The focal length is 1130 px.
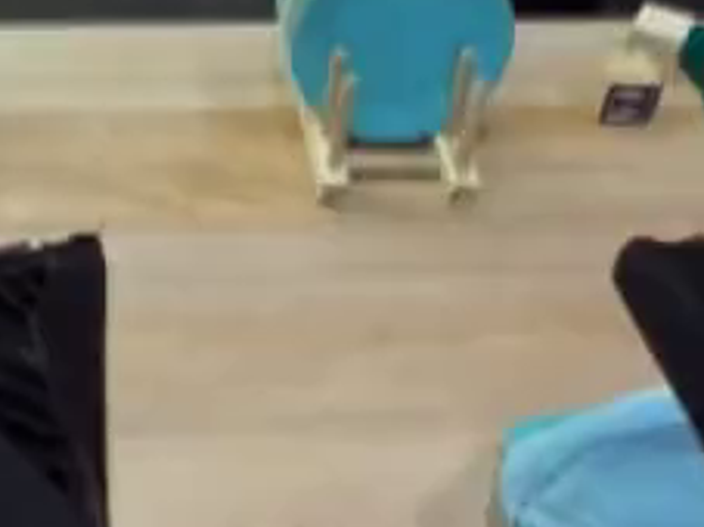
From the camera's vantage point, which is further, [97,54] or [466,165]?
[97,54]

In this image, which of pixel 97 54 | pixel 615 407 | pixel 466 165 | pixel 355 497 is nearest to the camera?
pixel 615 407

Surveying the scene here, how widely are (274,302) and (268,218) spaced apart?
0.189 ft

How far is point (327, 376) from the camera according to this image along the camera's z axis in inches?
20.72

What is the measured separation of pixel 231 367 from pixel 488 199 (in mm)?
183

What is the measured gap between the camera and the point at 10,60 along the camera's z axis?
2.168ft

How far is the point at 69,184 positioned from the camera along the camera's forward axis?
0.59 meters

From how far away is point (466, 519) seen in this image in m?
0.49

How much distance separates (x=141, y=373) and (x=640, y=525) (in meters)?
0.21

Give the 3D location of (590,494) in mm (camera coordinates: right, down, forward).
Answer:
(82, 82, 439)

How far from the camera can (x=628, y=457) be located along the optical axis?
1.412 ft

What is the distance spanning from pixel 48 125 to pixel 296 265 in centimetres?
17.1

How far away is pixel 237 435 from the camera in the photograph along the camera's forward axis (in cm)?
49.7

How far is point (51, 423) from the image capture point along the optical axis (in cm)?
12.3

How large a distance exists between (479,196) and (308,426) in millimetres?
183

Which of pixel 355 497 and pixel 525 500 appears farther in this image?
pixel 355 497

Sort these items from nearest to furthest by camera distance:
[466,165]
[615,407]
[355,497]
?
1. [615,407]
2. [355,497]
3. [466,165]

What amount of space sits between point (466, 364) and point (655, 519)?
0.414 feet

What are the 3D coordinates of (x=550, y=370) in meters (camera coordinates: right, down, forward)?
(0.087, 0.048, 0.549)

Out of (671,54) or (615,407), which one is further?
(671,54)

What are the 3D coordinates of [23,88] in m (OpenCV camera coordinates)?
(-0.193, -0.103, 0.643)

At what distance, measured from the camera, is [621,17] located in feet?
8.02

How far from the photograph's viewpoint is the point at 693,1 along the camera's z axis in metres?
2.52
